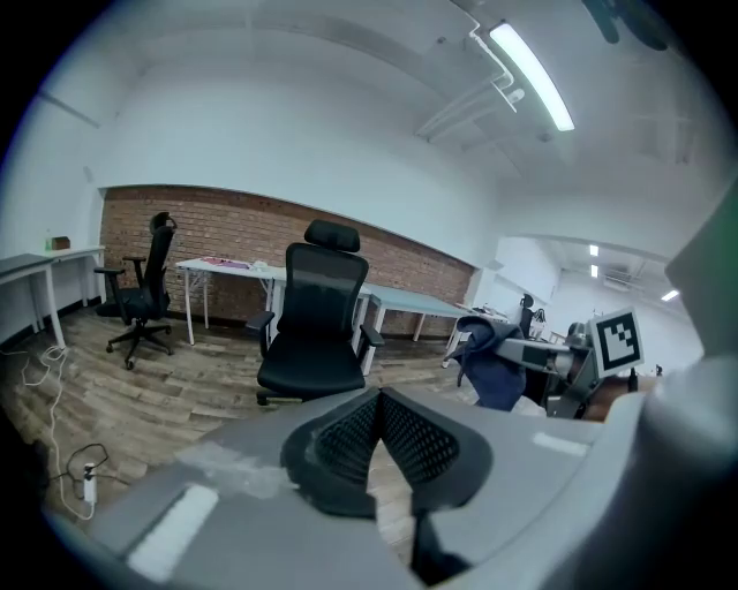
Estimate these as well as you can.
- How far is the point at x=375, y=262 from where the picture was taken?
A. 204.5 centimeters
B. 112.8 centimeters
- A. 204.5 centimeters
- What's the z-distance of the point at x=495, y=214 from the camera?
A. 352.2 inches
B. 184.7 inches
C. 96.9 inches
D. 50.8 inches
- C. 96.9 inches
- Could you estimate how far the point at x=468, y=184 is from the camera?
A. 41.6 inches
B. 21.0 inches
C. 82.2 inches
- C. 82.2 inches
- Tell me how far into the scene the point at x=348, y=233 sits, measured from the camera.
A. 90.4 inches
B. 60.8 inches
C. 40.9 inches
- C. 40.9 inches
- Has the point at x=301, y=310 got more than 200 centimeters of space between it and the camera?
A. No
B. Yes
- A. No
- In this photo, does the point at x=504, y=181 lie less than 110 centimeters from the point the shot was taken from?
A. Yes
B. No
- B. No
